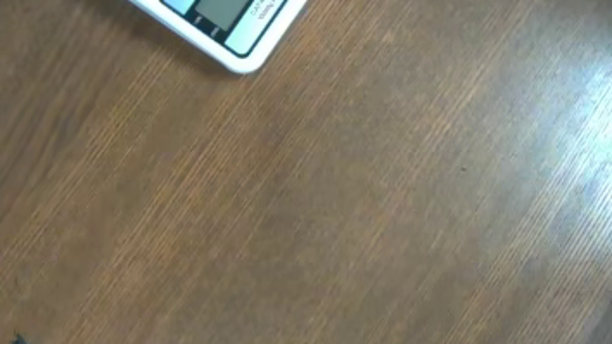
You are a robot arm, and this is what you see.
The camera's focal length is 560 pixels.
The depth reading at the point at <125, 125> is 303 millimeters.
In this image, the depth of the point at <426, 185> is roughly 308 millimeters.
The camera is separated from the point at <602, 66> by 320 millimeters.
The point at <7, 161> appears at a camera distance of 298 millimeters.
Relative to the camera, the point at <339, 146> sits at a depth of 308 millimeters.
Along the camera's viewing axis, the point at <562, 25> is 322 millimeters out.
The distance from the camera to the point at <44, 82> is 304 millimeters.
